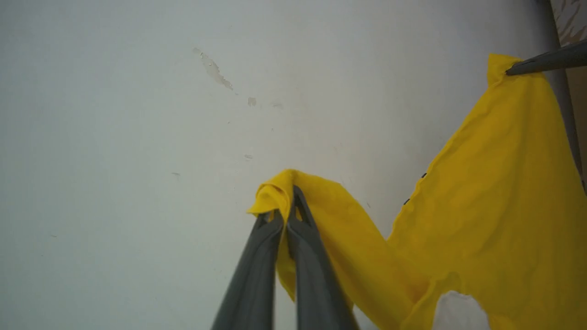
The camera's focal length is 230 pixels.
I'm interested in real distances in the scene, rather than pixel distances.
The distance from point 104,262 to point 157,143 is 20.7 cm.
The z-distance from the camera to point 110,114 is 33.0 cm.
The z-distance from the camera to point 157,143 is 35.8 cm.
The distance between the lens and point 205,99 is 37.6 cm.
